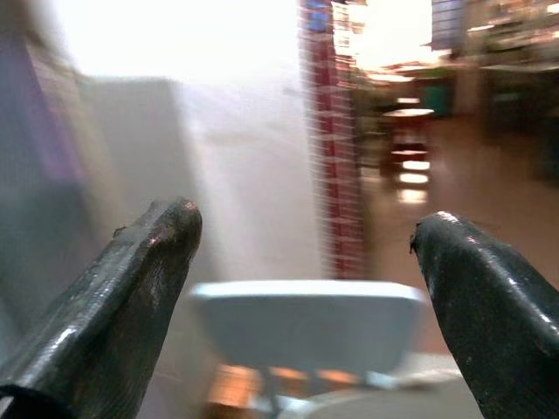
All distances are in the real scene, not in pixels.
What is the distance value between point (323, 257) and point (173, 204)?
2.737 ft

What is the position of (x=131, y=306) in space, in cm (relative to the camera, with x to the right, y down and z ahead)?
(-2.7, 1.9, 6.4)

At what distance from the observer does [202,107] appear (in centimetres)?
83.5

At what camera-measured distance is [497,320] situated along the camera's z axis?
0.07 metres

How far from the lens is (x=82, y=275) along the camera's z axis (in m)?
0.07

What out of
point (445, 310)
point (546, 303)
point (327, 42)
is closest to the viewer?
point (546, 303)

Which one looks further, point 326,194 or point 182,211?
point 326,194

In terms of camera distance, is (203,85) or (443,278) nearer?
(443,278)

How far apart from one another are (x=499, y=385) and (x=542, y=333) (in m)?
0.02

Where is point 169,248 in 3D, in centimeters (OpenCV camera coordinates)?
(-2.5, 1.0, 7.9)

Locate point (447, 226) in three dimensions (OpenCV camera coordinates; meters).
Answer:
(0.043, 0.005, 0.089)

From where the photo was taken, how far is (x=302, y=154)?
819 mm

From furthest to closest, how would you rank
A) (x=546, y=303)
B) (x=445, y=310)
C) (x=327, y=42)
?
(x=327, y=42) > (x=445, y=310) > (x=546, y=303)

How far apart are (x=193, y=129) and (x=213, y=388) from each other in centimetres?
63.1

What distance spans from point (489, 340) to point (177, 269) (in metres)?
0.07

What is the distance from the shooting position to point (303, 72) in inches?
29.56

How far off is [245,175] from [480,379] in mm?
820

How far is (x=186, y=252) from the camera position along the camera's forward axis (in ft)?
0.30

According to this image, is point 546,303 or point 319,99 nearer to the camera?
point 546,303

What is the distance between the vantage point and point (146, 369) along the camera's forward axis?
7.0 centimetres

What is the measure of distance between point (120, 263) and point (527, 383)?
0.08 metres

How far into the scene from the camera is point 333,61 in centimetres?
71.9

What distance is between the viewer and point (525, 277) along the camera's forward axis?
0.07 meters
